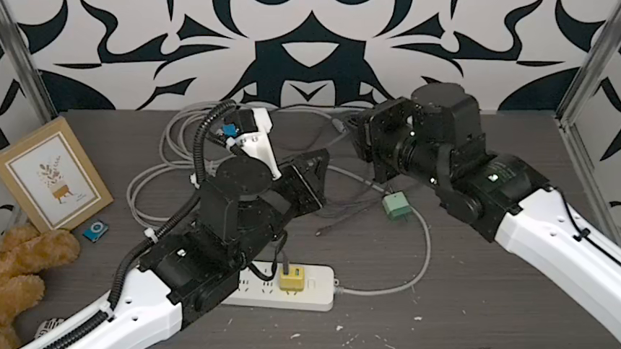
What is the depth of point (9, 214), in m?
1.124
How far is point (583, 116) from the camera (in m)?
1.236
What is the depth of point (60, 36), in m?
1.104
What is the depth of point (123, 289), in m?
0.505
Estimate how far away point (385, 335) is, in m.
0.909
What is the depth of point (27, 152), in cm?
94.6
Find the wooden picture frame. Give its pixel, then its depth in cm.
(48, 174), 98.5 cm
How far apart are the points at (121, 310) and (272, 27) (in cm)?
74.4
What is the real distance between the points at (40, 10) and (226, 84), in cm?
39.4
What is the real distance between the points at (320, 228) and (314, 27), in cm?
40.3
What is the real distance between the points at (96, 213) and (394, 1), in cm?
70.3
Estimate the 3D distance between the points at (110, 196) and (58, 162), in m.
0.119
